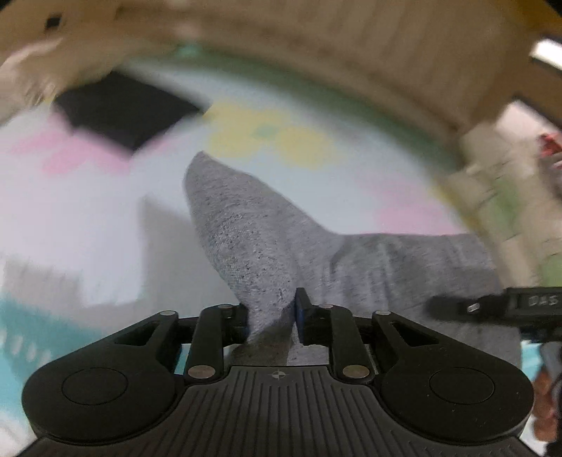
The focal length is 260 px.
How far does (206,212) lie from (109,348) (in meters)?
0.098

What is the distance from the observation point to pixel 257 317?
126 millimetres

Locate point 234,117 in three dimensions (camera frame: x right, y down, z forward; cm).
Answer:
(-8.2, -22.7, 45.6)

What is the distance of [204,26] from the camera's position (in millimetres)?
747

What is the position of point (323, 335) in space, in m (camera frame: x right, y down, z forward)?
(0.019, 0.040, 0.101)

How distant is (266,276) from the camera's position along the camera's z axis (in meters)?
0.138

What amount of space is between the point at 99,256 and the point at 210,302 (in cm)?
10.8

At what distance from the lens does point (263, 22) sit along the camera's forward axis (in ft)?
2.468

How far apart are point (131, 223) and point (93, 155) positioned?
0.467ft

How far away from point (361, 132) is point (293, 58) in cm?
48.0

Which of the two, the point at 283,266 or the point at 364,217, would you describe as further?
the point at 364,217

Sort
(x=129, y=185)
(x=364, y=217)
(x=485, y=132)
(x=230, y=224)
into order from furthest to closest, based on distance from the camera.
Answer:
(x=485, y=132) → (x=364, y=217) → (x=129, y=185) → (x=230, y=224)

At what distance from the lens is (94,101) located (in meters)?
0.293

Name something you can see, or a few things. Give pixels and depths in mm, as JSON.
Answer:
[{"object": "grey pants", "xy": [253, 246], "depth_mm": 143}, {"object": "bed sheet", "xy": [88, 218], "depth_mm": 207}]

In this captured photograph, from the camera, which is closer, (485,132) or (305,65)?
(485,132)

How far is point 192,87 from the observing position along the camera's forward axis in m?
0.517

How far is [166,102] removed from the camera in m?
0.366

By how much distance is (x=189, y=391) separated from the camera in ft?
0.175
